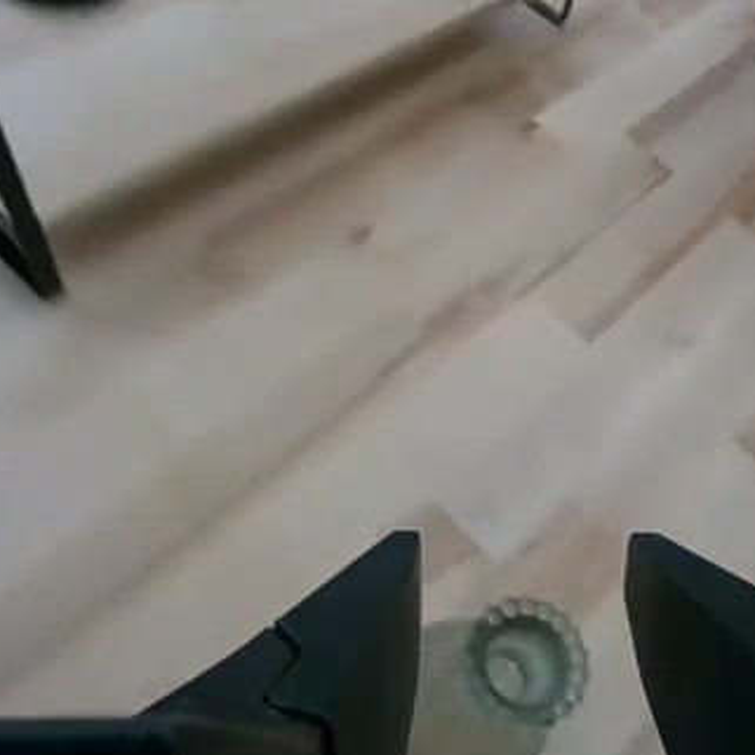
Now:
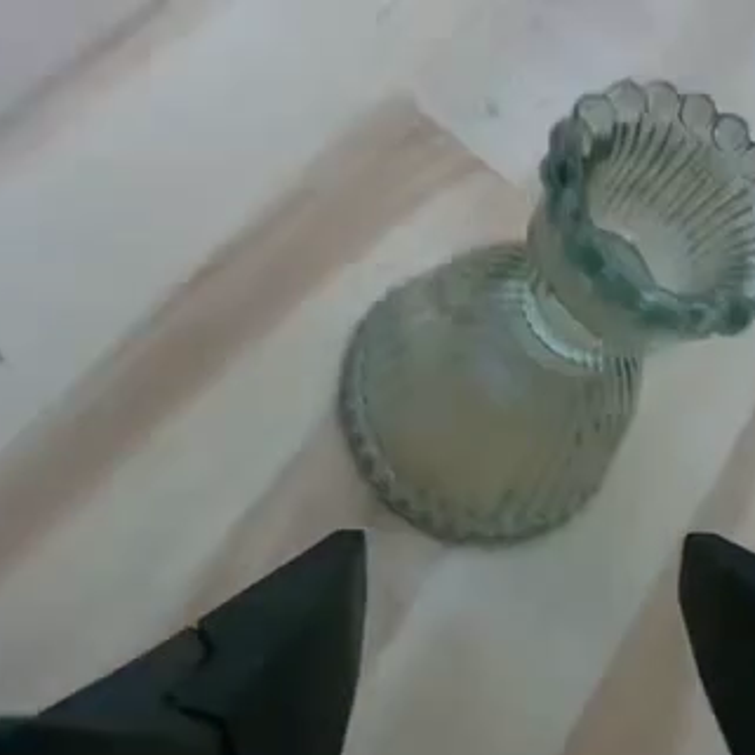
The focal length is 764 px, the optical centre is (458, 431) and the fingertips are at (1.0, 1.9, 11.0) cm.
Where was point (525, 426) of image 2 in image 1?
[480, 736]
